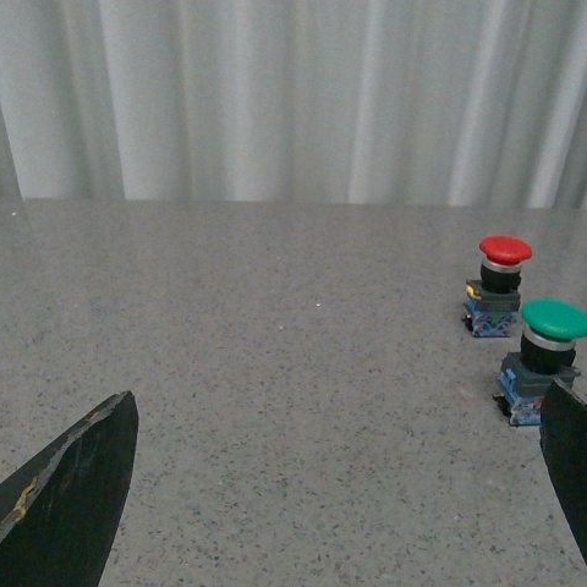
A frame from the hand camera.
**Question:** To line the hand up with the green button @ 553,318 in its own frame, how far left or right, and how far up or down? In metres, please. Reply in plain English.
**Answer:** The sideways and vertical offset from the gripper's axis to the green button @ 553,318 is 0.146 metres right and 0.084 metres down.

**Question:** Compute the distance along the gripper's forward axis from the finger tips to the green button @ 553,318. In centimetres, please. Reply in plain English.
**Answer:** Ignoring sideways offset, the green button @ 553,318 is ahead of the fingertips along the gripper's pointing direction by 16.1 centimetres.

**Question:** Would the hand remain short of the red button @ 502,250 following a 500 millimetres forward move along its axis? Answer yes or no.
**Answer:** no

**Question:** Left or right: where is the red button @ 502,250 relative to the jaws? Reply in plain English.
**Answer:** The side of the gripper that the red button @ 502,250 is on is the right.

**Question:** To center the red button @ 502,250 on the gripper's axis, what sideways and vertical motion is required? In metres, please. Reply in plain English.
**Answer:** To center the red button @ 502,250 on the tool axis, the gripper moves 0.153 metres right and 0.083 metres down.

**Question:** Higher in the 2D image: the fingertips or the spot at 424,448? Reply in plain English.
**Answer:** The fingertips are higher in the 2D image.

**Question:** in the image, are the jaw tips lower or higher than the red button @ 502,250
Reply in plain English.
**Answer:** In the image, the jaw tips appear lower than the red button @ 502,250.

